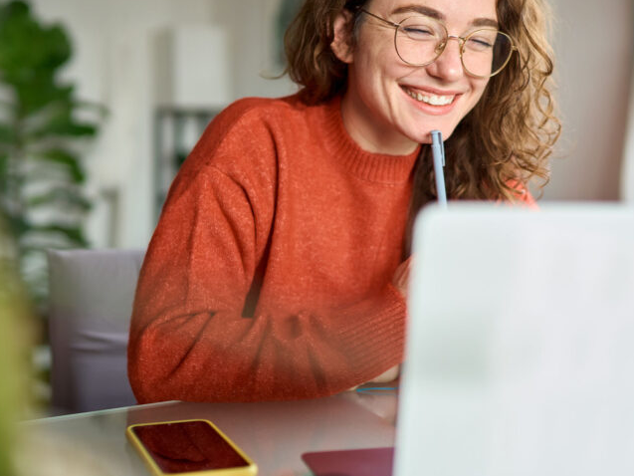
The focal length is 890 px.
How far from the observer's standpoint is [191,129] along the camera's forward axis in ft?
17.1

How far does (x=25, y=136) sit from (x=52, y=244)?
0.57 meters

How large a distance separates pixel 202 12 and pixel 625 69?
3.04m

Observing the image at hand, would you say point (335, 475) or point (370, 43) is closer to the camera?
point (335, 475)

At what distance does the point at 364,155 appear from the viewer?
1431 millimetres

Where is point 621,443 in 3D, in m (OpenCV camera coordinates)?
(0.19, 0.13, 0.56)

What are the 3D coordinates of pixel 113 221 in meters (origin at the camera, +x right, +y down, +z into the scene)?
(-1.16, -0.10, 5.18)

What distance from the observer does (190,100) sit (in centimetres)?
489

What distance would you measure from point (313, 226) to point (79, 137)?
3.49 meters

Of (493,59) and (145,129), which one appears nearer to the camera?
(493,59)

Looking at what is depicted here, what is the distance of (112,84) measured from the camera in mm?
5077

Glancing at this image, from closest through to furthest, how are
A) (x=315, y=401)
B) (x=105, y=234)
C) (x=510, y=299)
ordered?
(x=510, y=299), (x=315, y=401), (x=105, y=234)

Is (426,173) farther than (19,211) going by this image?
No

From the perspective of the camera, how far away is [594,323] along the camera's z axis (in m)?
0.52

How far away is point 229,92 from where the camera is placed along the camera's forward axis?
5169 millimetres

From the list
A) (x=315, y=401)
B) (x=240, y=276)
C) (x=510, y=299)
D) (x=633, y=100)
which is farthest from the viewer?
(x=633, y=100)

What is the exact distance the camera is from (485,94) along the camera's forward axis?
1.50 m

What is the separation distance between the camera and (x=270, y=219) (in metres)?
1.37

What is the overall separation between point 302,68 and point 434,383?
1.07 m

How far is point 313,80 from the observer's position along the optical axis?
1.49 metres

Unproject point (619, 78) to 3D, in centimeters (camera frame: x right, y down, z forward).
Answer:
(106, -56, 304)

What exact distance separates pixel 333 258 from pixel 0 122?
335 cm

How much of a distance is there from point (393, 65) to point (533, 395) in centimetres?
88
